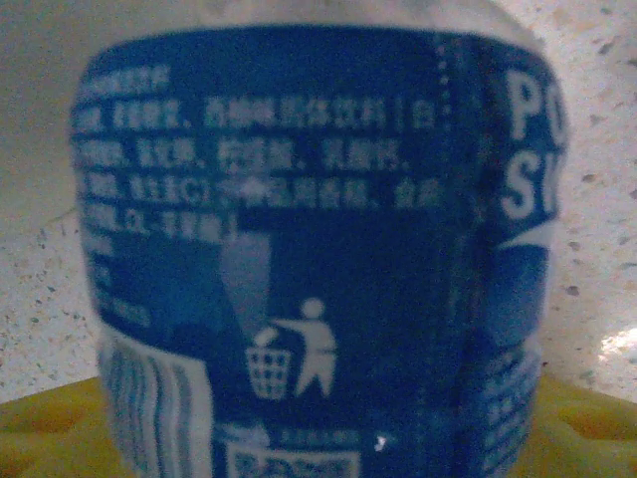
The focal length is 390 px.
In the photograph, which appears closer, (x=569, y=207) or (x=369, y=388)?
(x=369, y=388)

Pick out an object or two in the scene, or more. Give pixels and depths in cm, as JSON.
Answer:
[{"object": "blue-labelled bottle", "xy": [318, 249], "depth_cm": 4.6}]

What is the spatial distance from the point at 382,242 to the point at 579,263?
2.19 inches

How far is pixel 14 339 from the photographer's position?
14.3 centimetres

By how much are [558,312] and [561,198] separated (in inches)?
0.96

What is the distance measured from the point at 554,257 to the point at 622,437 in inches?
1.31

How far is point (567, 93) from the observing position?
7.3 cm

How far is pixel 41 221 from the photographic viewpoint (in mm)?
125

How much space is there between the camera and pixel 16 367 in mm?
147

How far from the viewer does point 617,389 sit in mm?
81

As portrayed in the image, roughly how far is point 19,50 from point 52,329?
0.294 ft

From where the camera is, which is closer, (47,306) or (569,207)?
(569,207)

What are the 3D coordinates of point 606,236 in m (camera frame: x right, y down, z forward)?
(0.057, 0.000, 0.076)

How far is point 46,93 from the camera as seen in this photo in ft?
0.37

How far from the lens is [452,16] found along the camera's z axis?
2.96 inches

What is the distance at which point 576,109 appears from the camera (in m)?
0.07

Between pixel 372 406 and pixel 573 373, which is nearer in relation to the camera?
pixel 372 406

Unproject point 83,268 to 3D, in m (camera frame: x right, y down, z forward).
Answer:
(-0.075, 0.010, 0.123)
